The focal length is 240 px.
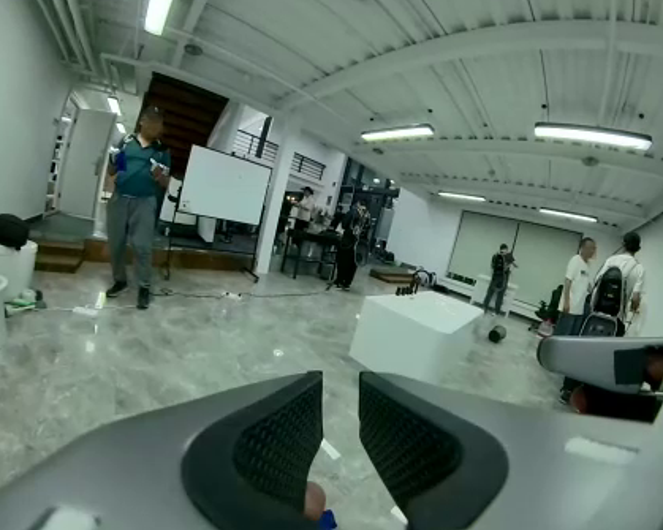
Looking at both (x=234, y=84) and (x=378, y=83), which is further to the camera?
(x=234, y=84)

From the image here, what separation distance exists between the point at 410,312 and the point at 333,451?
1109 millimetres

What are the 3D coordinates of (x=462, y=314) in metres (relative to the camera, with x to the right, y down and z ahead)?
(1.222, 0.466, 2.025)

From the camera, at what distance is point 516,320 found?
187.74 inches

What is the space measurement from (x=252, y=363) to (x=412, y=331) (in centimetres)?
116.0

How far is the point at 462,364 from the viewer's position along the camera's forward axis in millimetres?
2221

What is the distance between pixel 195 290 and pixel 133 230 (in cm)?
99.5

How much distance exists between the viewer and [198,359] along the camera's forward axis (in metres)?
1.45

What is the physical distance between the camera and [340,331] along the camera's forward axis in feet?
8.19

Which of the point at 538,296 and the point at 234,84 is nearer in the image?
the point at 234,84

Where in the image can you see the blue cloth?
(326, 522)

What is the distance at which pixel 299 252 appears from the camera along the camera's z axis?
4.11 metres

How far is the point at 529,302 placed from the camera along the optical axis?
5.11 m

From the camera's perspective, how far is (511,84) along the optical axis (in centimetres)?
160.3

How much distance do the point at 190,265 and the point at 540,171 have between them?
579.7cm

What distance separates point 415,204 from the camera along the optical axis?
6349mm

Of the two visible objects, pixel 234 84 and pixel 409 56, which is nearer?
pixel 409 56

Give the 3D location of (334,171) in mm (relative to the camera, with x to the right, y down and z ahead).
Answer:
(75, -2558, 6243)
